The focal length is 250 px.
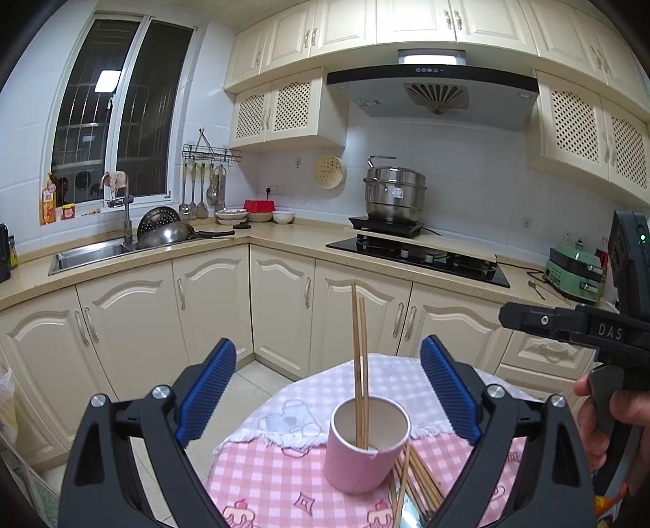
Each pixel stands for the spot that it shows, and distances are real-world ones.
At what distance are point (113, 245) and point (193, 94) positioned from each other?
1.089 meters

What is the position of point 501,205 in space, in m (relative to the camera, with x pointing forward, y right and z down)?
(1.053, 0.916, -0.348)

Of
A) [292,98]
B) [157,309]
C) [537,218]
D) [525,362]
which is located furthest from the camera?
[292,98]

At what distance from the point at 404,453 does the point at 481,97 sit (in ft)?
4.011

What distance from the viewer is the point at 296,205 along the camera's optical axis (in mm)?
1741

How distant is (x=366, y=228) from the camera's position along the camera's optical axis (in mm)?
1061

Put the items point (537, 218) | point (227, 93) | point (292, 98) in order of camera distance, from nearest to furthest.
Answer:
point (537, 218) → point (292, 98) → point (227, 93)

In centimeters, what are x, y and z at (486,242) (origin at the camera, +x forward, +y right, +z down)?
(114.6, 85.8, -15.7)

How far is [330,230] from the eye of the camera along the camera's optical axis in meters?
1.488

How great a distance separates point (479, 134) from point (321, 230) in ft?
3.577

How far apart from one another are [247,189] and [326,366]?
1.426 metres

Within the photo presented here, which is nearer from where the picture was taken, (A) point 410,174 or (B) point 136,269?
(B) point 136,269

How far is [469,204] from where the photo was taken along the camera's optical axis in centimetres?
115.3

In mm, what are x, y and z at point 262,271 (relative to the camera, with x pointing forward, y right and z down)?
(1220, -324, -1)

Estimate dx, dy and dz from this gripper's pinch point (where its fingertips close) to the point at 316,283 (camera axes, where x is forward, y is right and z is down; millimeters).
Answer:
(933, -46, 16)

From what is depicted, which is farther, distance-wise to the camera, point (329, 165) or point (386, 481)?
point (329, 165)

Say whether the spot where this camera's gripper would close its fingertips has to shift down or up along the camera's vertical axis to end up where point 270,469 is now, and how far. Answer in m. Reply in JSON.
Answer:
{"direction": "down", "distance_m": 0.212}

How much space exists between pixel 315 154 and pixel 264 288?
37.92 inches

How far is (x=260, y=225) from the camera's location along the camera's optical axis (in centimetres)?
155.0

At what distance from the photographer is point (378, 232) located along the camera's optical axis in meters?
1.033

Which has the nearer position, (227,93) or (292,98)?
(292,98)

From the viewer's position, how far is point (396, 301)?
2.917ft

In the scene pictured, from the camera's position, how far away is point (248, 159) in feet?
5.680

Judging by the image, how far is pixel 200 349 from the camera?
3.519 ft

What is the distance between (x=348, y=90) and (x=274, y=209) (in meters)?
1.063

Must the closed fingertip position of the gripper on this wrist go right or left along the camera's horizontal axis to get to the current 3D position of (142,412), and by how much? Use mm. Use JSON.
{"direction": "left", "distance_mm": 59}

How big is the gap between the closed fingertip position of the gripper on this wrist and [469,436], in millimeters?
88
